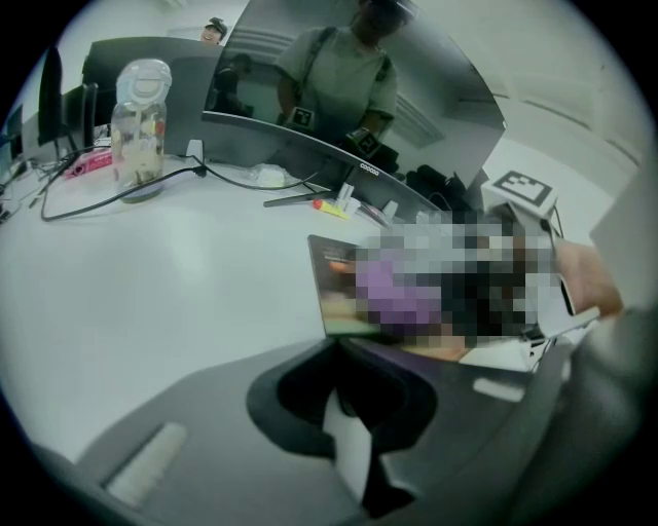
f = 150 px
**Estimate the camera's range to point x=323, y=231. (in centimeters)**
24.2

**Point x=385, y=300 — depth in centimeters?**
13.3

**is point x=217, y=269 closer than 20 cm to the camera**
yes

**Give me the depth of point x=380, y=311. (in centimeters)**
13.5

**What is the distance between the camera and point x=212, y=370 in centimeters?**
6.9

